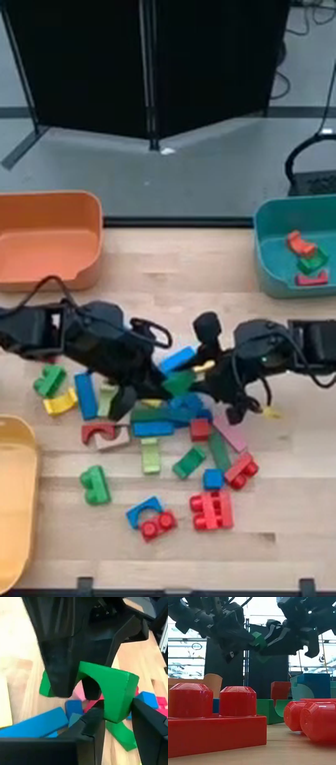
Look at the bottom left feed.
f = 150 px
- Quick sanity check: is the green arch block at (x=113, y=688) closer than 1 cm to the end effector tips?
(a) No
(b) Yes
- a
